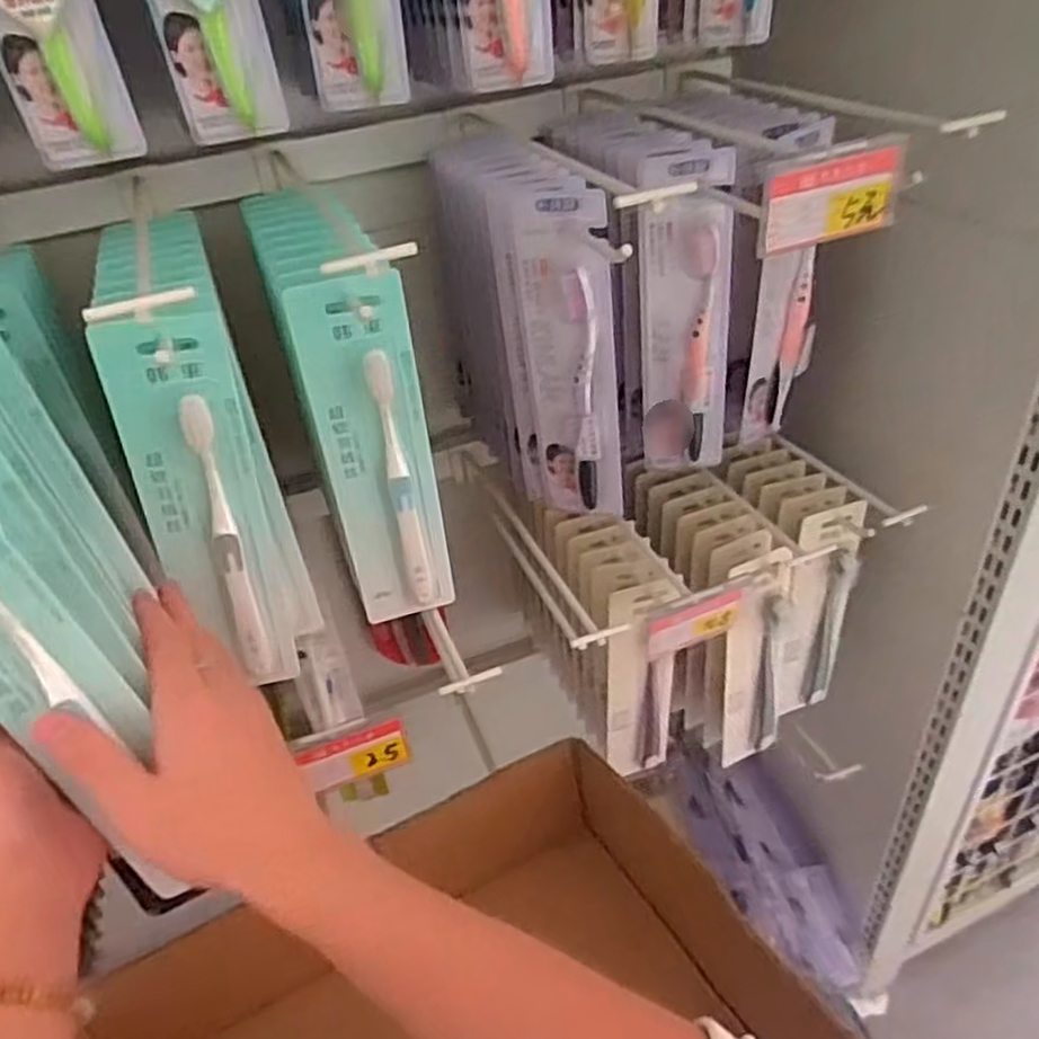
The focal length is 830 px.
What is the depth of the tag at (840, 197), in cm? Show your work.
Opposite edges: (757, 256), (906, 140)
Actual size parallel to the image plane ≈ 9.3 cm
Size in the image = sqrt((906 - 757)^2 + (256 - 140)^2) = 189 px
Distance = focal length * actual size / size in the image = 830 * 9.3 / 189 = 40.8 cm
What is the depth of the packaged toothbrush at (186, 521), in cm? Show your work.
Opposite edges: (155, 317), (278, 682)
Actual size parallel to the image plane ≈ 20.8 cm
Size in the image = sqrt((278 - 155)^2 + (682 - 317)^2) = 385 px
Distance = focal length * actual size / size in the image = 830 * 20.8 / 385 = 44.8 cm
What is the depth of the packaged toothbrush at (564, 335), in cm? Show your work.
Opposite edges: (553, 191), (587, 513)
Actual size parallel to the image plane ≈ 20.8 cm
Size in the image = sqrt((587 - 553)^2 + (513 - 191)^2) = 324 px
Distance = focal length * actual size / size in the image = 830 * 20.8 / 324 = 53.3 cm
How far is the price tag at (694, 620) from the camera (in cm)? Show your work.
Opposite edges: (646, 640), (741, 602)
Actual size parallel to the image plane ≈ 7.0 cm
Size in the image = sqrt((741 - 646)^2 + (640 - 602)^2) = 102 px
Distance = focal length * actual size / size in the image = 830 * 7.0 / 102 = 57.0 cm
